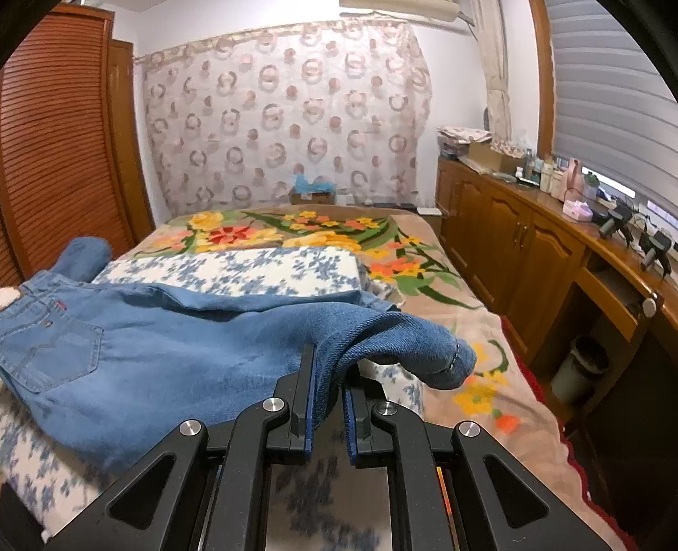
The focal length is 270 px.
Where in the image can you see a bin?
(576, 370)

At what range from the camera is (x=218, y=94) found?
1565 mm

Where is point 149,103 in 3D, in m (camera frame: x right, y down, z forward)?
(-1.532, -1.437, 1.478)

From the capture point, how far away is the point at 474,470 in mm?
49

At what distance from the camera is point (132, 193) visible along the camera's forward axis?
5.497 feet

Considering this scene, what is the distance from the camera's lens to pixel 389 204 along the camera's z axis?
6.742 ft

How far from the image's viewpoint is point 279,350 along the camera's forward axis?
0.131 meters

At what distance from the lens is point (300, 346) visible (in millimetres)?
128

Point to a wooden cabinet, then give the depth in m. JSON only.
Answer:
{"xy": [533, 246], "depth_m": 0.977}

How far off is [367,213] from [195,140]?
1.520 meters

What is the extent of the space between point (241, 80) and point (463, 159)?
1.686 metres

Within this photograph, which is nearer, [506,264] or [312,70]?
[506,264]

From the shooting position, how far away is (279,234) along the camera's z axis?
3.920 ft

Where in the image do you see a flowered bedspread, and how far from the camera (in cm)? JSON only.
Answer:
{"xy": [317, 233], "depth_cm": 117.3}

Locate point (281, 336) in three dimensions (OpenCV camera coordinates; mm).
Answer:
(-29, 31, 134)

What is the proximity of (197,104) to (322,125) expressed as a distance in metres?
1.003

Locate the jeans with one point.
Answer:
(158, 344)

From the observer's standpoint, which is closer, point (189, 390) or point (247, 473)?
point (247, 473)

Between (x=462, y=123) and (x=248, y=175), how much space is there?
177.6 centimetres

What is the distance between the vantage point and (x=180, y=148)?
174.7 centimetres

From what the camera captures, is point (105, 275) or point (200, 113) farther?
point (200, 113)
